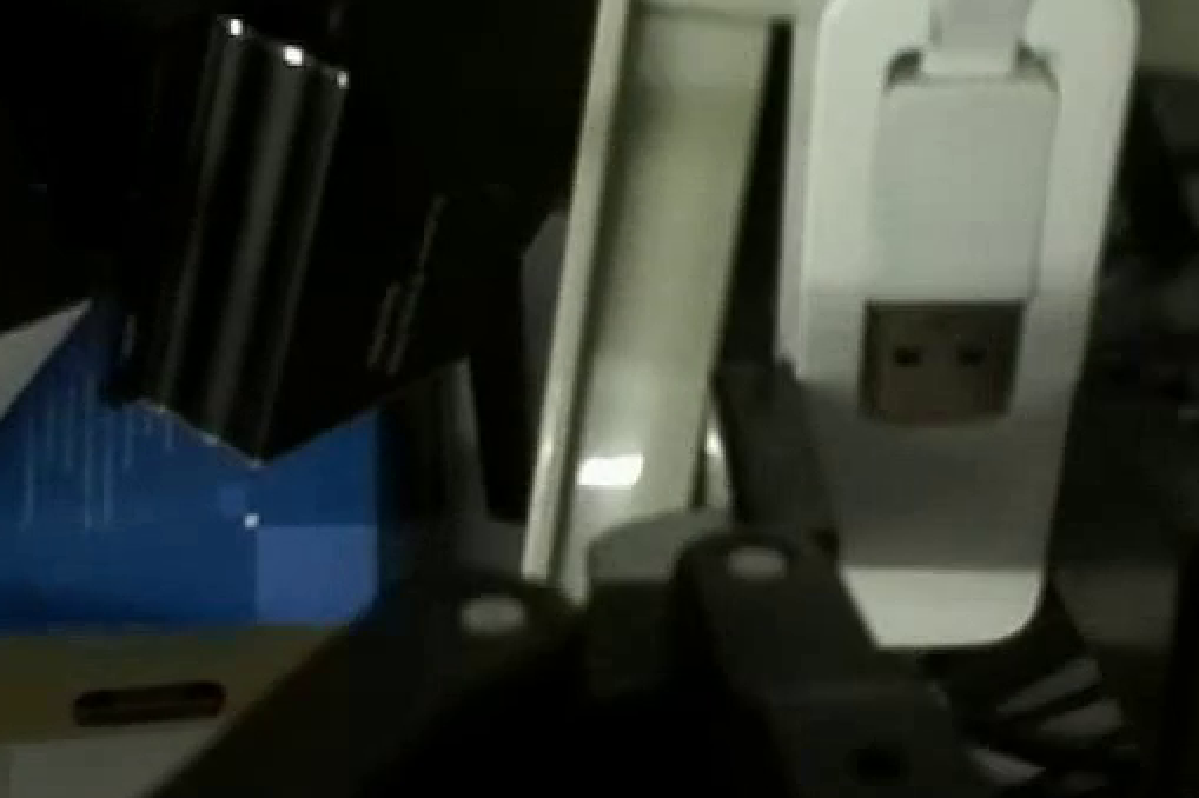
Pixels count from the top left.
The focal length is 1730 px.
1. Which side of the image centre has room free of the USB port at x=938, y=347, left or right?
left
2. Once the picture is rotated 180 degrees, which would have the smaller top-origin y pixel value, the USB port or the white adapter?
the USB port
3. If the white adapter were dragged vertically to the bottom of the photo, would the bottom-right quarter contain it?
yes
